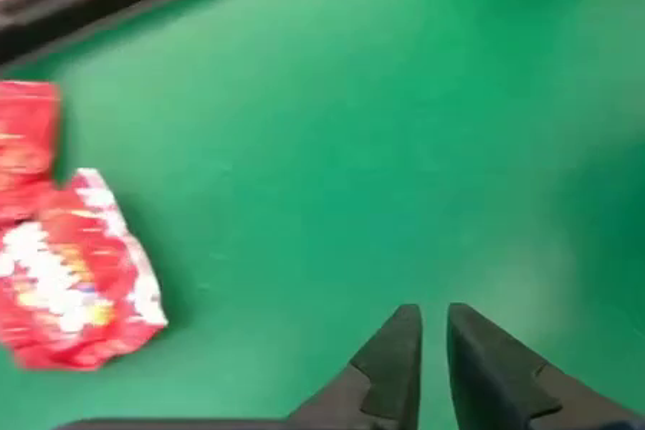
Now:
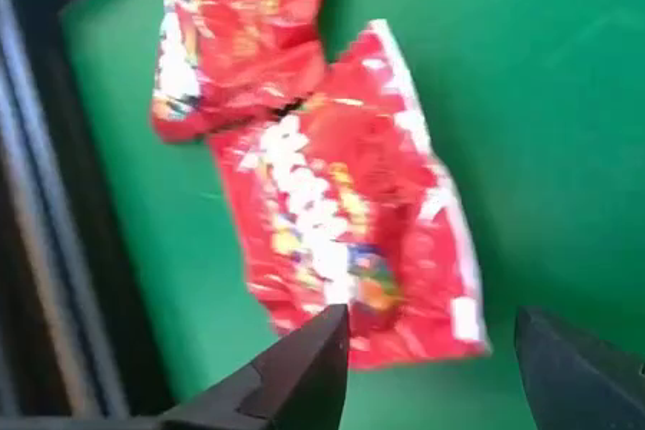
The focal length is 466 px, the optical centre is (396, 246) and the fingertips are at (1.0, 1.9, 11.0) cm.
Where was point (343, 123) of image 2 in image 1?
[70, 222]
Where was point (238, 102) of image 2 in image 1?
out of view
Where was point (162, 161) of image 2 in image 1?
out of view
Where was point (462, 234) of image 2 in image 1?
[147, 270]
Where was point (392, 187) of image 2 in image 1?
[105, 253]
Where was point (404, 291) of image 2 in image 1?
[118, 311]
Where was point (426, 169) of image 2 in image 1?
[126, 241]
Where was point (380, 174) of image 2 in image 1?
[98, 247]
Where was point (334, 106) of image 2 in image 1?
[63, 214]
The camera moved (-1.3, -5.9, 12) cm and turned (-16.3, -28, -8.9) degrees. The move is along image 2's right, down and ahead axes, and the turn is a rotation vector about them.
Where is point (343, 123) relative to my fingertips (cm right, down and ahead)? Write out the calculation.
Match in image 1: (70, 222)
Lens distortion: small
With the camera's turn undone = (70, 222) rotated by (16.3, 28, 8.9) degrees = (345, 70)
Parallax in y = 70 - 123 = -53 px
Pixels from centre = 70 - 246 = -176 px
Depth = (focal length * move down - pixels from centre * move ahead) / parallax = (466 * (-5.9) - (-176) * 12) / (-53) = (-2749.4 - (-2112)) / (-53) = -637.4 / (-53) = 12.0 cm
Right of the camera = (x - centre x) * depth / focal length = (343 - 396) * 12.0 / 466 = -1.4 cm
Down from the camera = (y - centre y) * depth / focal length = (123 - 246) * 12.0 / 466 = -3.2 cm
From the fingertips = (right, down, depth) - fingertips = (-1.4, -3.2, 12.0) - (1.0, 1.9, 11.0) = (-2.4, -5.1, 1.0) cm
Is that point where the fingertips would close? no
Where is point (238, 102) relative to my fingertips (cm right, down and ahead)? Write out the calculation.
Match in image 1: out of view, so can't triangulate
Depth ≈ 14.0 cm
Right of the camera = (x - centre x) * depth / focal length = (238 - 396) * 14.0 / 466 = -4.7 cm
Down from the camera = (y - centre y) * depth / focal length = (102 - 246) * 14.0 / 466 = -4.3 cm
From the fingertips = (right, down, depth) - fingertips = (-4.7, -4.3, 14.0) - (1.0, 1.9, 11.0) = (-5.7, -6.2, 3.0) cm
Is that point where the fingertips would close? no
